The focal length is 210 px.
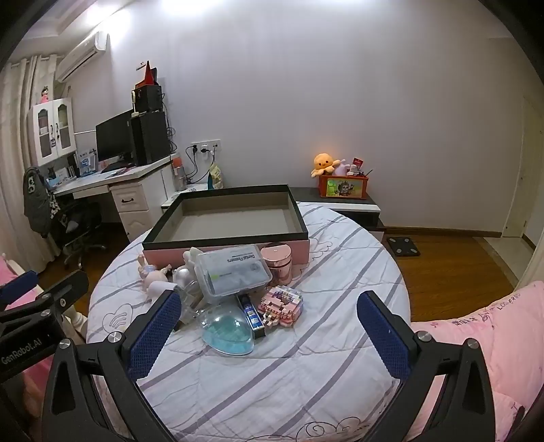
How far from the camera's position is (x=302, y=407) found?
149mm

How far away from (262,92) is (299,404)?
5.209 ft

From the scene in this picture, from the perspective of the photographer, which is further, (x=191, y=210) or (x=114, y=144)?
(x=114, y=144)

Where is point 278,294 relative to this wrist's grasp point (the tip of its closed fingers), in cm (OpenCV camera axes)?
(1.4, 4.3, 13.5)

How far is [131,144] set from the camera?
1.144 meters

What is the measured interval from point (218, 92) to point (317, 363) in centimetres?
163.1

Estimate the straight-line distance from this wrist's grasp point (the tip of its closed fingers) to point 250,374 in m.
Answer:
0.128

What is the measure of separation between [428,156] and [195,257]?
1.884 m

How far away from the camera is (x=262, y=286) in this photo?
0.883ft

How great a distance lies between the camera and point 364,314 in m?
0.093

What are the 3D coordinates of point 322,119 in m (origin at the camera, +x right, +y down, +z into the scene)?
(0.389, -0.810, 1.297)

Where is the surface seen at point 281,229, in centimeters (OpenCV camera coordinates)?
(3.0, -0.7, 43.7)

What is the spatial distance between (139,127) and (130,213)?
0.591 meters

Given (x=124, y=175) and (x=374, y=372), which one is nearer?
(x=374, y=372)

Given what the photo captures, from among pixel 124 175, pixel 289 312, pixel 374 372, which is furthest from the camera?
pixel 124 175

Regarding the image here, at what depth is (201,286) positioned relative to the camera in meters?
0.250

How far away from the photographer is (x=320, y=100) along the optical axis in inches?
48.29

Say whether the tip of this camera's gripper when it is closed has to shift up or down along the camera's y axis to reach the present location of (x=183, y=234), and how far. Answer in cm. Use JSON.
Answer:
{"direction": "up", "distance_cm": 3.4}

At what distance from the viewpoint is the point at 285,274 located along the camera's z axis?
297mm

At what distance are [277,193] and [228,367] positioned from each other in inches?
16.38

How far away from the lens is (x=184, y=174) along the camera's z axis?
4.945ft

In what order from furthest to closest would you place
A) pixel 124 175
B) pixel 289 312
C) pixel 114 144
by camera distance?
pixel 114 144, pixel 124 175, pixel 289 312

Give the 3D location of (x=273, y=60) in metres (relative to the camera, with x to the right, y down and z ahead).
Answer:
(0.045, -1.211, 1.099)

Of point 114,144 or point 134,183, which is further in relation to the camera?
point 114,144

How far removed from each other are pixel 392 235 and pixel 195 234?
1.727m

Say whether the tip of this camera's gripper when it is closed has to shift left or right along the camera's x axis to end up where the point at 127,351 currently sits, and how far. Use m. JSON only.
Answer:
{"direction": "left", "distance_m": 0.052}

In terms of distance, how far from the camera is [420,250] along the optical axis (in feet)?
4.725
